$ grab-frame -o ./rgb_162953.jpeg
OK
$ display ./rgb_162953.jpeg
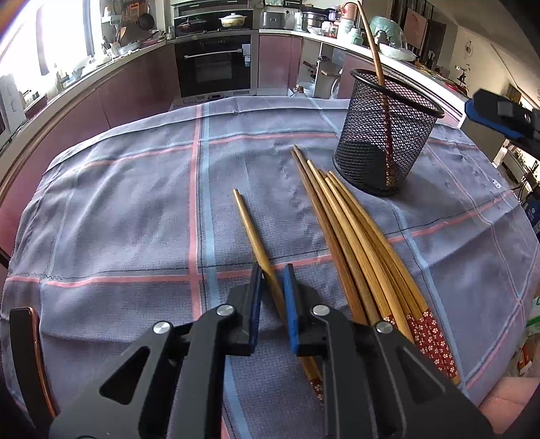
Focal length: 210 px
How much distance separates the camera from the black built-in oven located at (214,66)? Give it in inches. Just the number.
63.5

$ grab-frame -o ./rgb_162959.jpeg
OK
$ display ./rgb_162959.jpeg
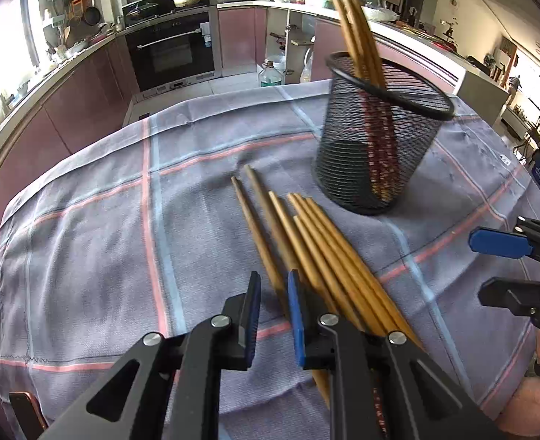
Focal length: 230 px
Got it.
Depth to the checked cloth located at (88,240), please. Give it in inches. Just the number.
5.6

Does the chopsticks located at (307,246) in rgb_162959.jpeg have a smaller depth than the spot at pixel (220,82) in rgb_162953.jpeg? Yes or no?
Yes

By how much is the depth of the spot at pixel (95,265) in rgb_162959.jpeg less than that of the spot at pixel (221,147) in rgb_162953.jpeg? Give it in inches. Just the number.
2.9

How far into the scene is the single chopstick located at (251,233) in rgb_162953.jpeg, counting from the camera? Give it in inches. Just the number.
5.6

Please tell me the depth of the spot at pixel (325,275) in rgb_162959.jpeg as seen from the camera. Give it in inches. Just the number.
5.2

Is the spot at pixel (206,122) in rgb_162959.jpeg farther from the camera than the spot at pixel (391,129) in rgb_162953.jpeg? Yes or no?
Yes

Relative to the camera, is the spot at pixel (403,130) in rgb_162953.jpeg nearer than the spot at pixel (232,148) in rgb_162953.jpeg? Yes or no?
Yes

